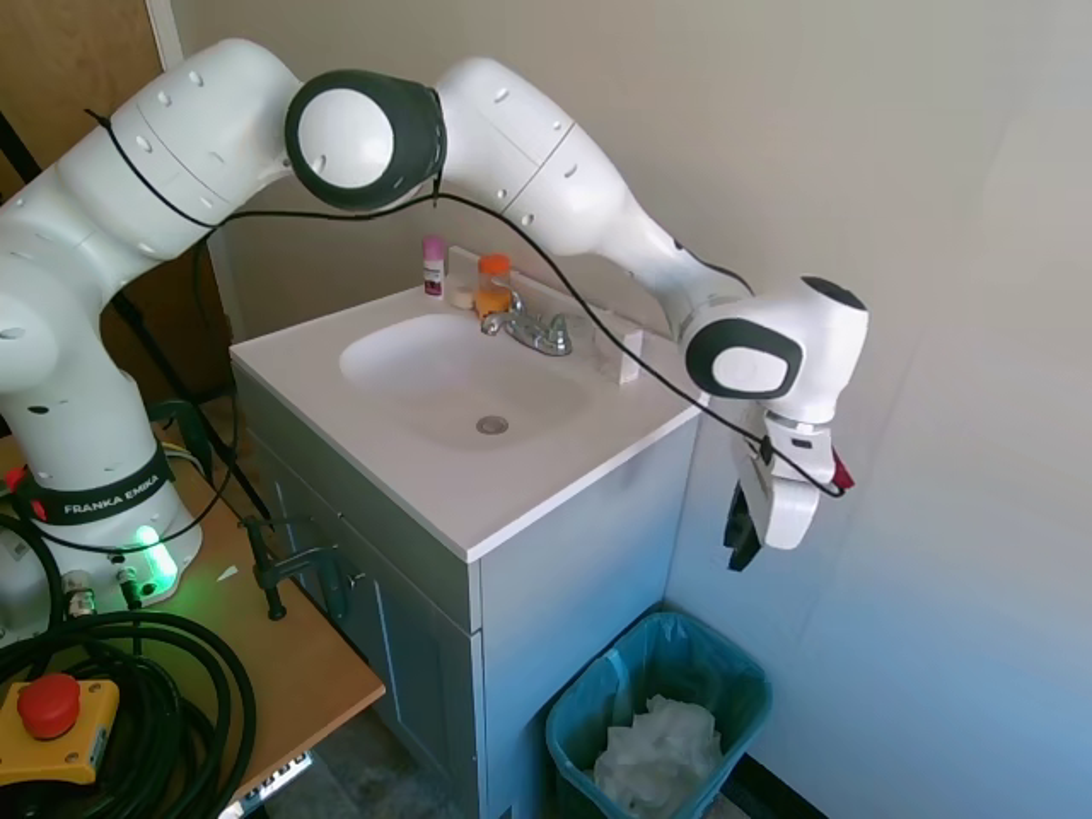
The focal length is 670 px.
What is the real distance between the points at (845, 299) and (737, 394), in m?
0.130
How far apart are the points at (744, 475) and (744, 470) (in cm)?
0.7
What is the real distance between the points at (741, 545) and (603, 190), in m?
0.433
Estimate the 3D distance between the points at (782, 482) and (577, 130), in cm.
38.0
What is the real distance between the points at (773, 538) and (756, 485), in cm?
7.0
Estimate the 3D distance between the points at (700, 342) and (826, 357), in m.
0.122
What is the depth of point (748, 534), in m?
0.754
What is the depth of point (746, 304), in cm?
63.9
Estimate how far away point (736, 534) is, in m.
0.817
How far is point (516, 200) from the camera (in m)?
0.558
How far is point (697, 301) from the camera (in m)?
0.682
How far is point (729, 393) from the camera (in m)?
0.644
